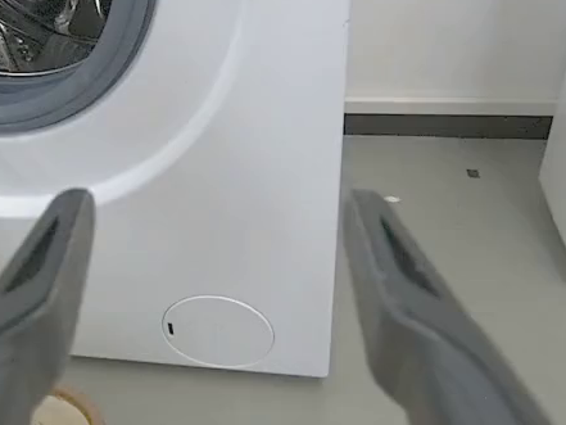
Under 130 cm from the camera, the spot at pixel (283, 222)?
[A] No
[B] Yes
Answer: [B]
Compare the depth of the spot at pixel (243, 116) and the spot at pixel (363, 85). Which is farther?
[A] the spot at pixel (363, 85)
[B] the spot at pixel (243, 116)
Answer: [A]
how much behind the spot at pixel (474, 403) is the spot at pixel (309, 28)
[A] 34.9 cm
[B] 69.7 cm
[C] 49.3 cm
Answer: [A]
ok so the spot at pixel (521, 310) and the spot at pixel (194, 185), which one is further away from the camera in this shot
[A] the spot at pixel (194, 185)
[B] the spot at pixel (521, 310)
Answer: [B]
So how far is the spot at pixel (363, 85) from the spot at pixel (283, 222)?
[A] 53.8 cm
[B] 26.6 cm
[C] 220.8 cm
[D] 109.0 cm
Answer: [A]
